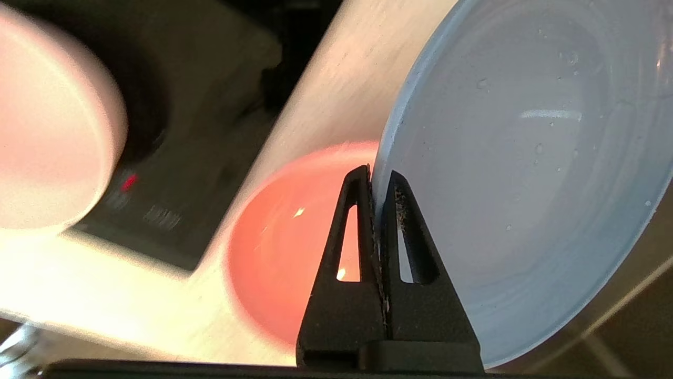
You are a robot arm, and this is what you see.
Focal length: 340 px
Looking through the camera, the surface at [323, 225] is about 27.5 cm away.
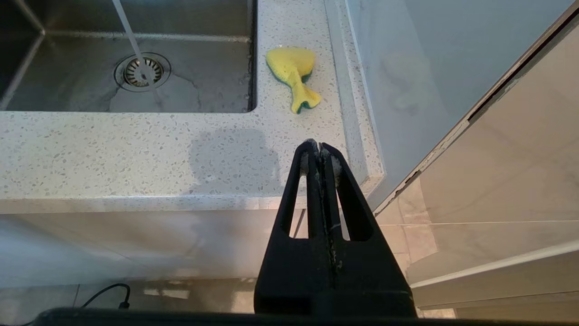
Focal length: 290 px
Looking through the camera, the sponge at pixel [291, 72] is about 34.1 cm away.
